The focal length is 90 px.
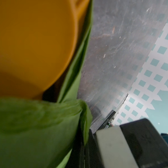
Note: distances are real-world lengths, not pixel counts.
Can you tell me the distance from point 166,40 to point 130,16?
48.9 centimetres

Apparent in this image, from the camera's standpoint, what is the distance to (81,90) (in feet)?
0.334

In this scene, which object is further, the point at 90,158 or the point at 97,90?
the point at 97,90

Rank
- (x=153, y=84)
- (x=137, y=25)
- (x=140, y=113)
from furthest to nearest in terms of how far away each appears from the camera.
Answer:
(x=140, y=113)
(x=153, y=84)
(x=137, y=25)

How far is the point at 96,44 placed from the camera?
0.270 ft

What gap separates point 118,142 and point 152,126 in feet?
0.094

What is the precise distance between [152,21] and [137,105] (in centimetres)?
48.6

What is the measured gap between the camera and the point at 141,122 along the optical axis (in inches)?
2.91

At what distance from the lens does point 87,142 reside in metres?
0.075

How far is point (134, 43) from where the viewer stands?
17.2 cm

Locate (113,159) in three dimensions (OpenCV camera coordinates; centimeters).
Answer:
(1.9, 4.5, 6.2)

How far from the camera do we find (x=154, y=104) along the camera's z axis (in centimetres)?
51.9

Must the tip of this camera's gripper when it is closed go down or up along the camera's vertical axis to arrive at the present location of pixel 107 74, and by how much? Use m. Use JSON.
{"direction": "up", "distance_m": 0.061}

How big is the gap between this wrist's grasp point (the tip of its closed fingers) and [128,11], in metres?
0.129

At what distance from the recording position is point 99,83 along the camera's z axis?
133mm

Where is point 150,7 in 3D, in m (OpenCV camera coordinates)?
(0.103, -0.112, 0.143)

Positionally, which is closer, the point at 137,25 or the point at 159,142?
the point at 159,142

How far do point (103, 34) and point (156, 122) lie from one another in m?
0.643

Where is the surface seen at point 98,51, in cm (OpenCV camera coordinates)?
(1.4, -3.0, 8.9)

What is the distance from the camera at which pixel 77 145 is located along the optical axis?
0.238ft

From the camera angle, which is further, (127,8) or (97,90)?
(97,90)

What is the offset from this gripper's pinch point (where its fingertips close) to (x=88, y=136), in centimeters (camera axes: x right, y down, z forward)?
(0.4, -0.6, -1.4)

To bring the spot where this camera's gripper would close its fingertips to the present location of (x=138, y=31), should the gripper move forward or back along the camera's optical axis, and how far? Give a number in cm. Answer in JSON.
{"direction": "forward", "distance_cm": 6.2}

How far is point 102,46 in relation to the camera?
9.2cm

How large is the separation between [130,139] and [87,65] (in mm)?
64

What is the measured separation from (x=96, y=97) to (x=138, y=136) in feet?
0.288

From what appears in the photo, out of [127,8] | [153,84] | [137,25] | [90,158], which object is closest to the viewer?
[90,158]
